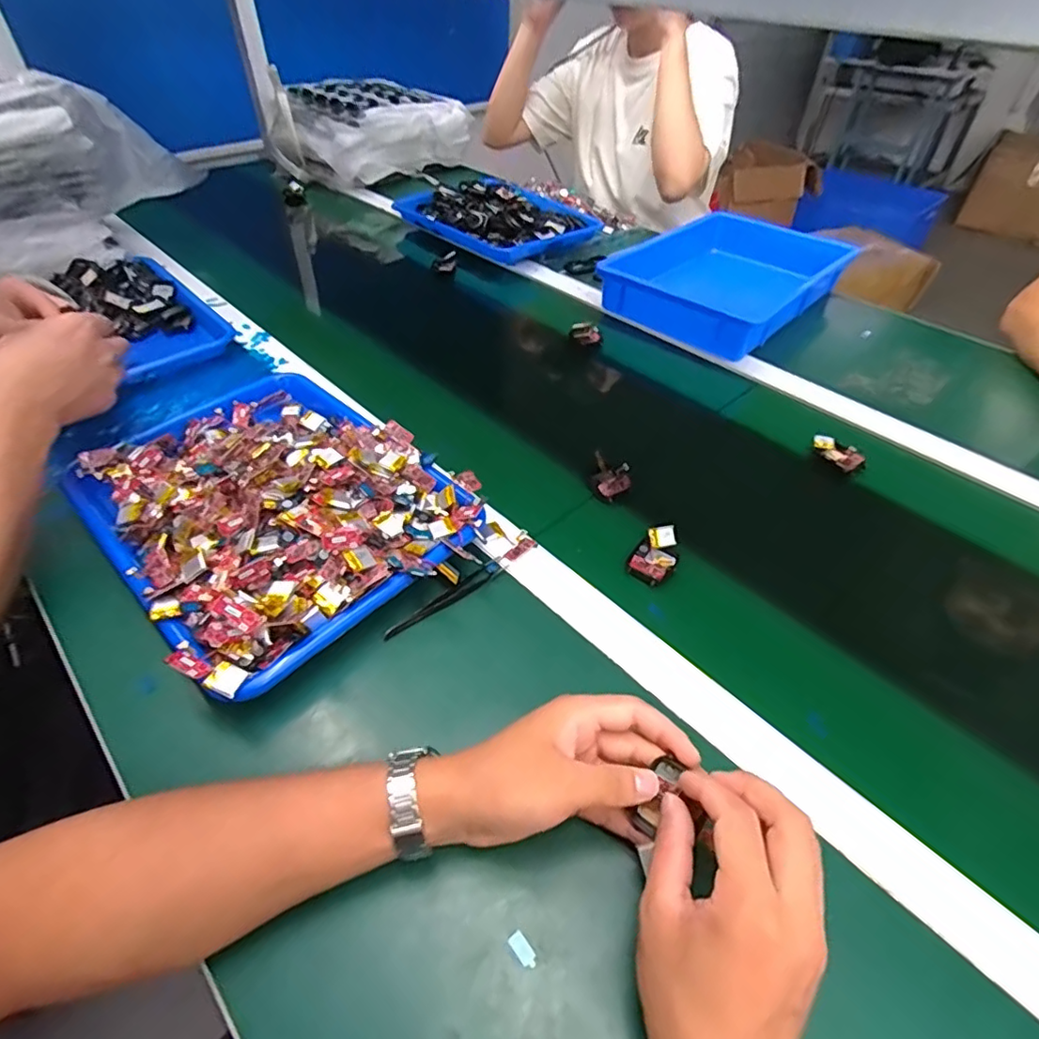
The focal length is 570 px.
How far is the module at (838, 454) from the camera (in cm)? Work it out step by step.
Opposite edges: (812, 443), (863, 467)
Physical span ≈ 6.0 cm
Span in pixels = √((863 - 812)² + (467 - 443)²) = 56 px
Distance = focal length · physical span / span in pixels = 570 · 6.0 / 56 = 61.1 cm
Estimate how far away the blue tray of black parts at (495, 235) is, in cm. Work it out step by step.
Opposite edges: (394, 203), (602, 228)
Physical span ≈ 36.1 cm
Span in pixels = √((602 - 394)² + (228 - 203)²) = 209 px
Distance = focal length · physical span / span in pixels = 570 · 36.1 / 209 = 98.5 cm
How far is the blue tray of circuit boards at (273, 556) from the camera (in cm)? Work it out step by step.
Opposite edges: (169, 662), (471, 477)
Physical span ≈ 31.7 cm
Span in pixels = √((471 - 169)² + (662 - 477)²) = 354 px
Distance = focal length · physical span / span in pixels = 570 · 31.7 / 354 = 51.0 cm
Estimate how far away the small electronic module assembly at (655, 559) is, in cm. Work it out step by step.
Opposite edges: (654, 526), (654, 586)
Physical span ≈ 5.2 cm
Span in pixels = 586 - 526 = 60 px
Distance = focal length · physical span / span in pixels = 570 · 5.2 / 60 = 49.4 cm
